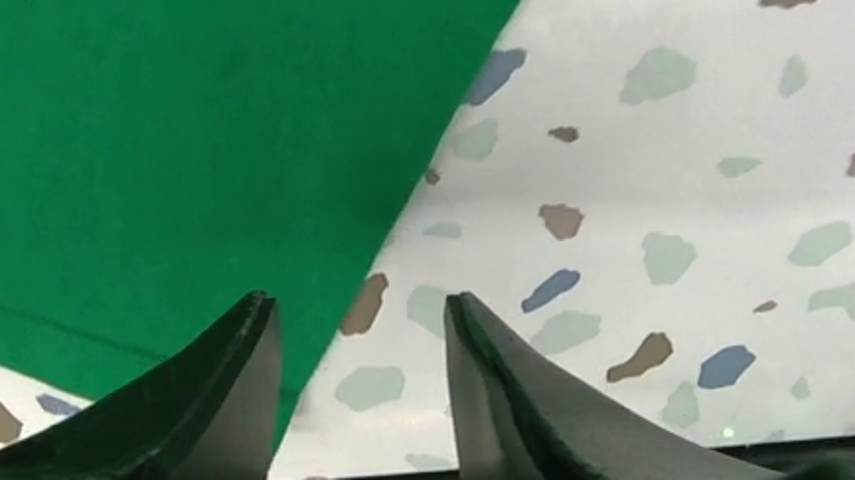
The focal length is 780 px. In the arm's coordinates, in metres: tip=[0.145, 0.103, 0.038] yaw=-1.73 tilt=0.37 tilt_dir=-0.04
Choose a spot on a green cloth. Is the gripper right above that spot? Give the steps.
Green cloth: at (111, 24)
Going straight down, the gripper lands at: (367, 226)
Offset right in the image ~ -0.050 m
Offset up in the image ~ 0.047 m
Image right, in the arm's axes = (cos(yaw), sin(yaw)) = (cos(-1.73), sin(-1.73)) = (-0.159, -0.987)
Image up, in the arm's axes = (-sin(yaw), cos(yaw)) = (0.987, -0.159)
Move = offset right * image right + offset up * image up = -0.050 * (-0.159, -0.987) + 0.047 * (0.987, -0.159) = (0.054, 0.042) m
New position = tip + move = (0.145, 0.103) + (0.054, 0.042) = (0.199, 0.145) m
Length of the move = sqrt(0.054**2 + 0.042**2) = 0.068 m
Lined up (within 0.02 m)? 0.068 >= 0.02, so no
